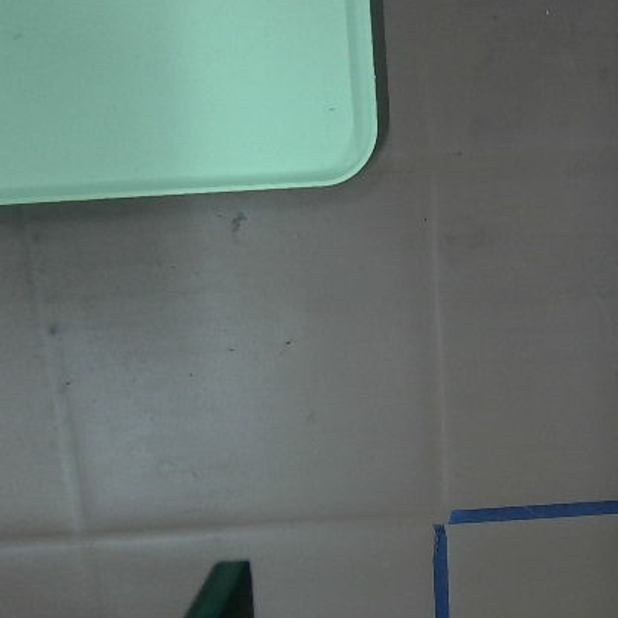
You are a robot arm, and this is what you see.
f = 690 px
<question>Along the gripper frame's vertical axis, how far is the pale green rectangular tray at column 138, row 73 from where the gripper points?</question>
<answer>Up by 18.4 centimeters</answer>
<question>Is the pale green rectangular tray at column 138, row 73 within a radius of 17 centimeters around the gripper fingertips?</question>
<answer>Nope</answer>
